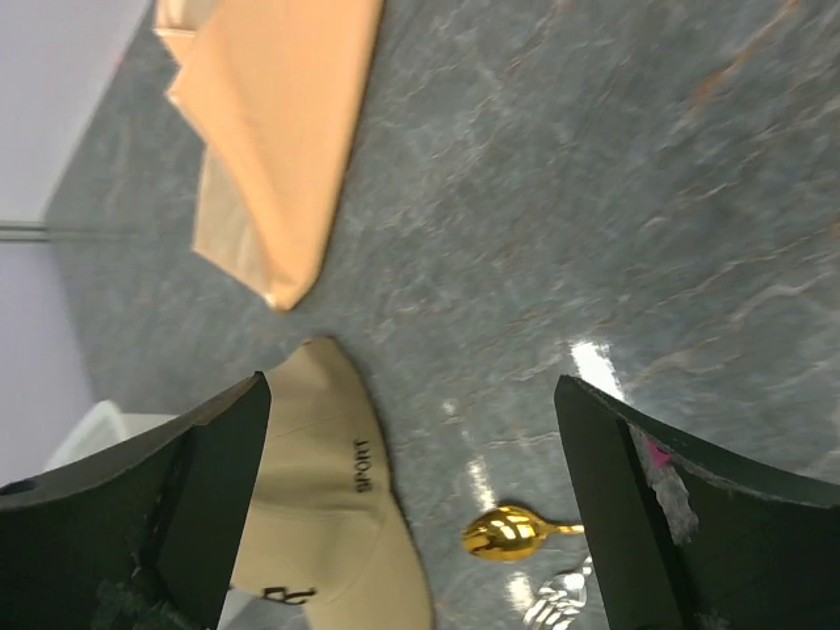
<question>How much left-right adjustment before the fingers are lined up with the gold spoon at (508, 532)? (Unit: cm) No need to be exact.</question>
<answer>6 cm to the right</answer>
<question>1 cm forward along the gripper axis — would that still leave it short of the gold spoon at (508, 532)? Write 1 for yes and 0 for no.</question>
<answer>1</answer>
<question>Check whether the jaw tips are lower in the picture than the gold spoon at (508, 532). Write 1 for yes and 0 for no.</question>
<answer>0</answer>
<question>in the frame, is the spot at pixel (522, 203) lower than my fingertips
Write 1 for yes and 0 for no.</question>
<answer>0</answer>
